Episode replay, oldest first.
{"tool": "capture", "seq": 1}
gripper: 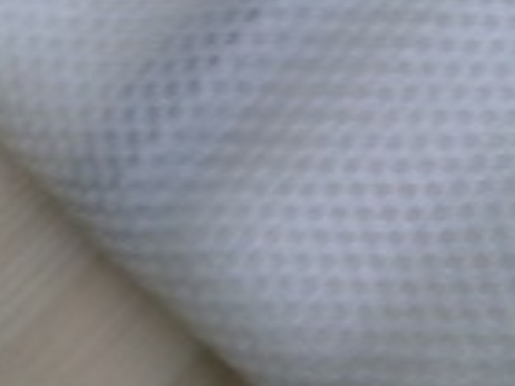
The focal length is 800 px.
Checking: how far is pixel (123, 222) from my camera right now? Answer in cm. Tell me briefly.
Roughly 14.6 cm.
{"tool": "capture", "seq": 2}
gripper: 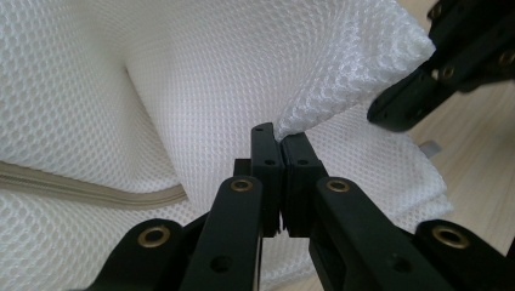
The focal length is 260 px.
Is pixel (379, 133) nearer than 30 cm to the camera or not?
Yes.
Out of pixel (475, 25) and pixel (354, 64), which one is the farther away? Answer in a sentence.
Pixel (475, 25) is the farther one.
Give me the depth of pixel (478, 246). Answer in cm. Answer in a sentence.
Its depth is about 5.5 cm.
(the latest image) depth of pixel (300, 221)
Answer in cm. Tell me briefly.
About 8.1 cm.
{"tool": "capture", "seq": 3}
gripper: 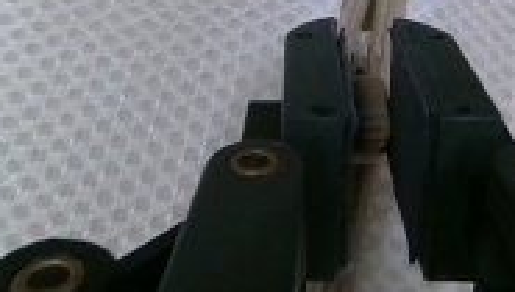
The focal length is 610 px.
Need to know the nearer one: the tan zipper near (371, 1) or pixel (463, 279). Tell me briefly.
Pixel (463, 279).
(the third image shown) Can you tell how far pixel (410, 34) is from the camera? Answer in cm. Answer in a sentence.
It's roughly 9.2 cm from the lens.
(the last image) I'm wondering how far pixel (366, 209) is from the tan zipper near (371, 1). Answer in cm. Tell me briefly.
Around 4.5 cm.
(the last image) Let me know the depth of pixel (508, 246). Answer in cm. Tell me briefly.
Depth: 6.6 cm.
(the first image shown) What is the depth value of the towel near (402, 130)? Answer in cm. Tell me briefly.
Depth: 14.7 cm.
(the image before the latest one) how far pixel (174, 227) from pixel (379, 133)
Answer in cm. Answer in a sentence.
It comes to 15.9 cm.
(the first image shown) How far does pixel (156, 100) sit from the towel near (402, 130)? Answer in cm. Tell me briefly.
Somewhere around 4.6 cm.
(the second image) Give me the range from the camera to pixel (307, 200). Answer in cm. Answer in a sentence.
The depth is 7.9 cm.
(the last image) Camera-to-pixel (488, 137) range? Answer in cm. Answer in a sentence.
It's 7.3 cm away.
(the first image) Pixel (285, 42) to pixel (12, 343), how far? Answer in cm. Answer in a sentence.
It comes to 7.8 cm.
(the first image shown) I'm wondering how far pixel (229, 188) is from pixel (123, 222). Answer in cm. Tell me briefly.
Around 2.1 cm.
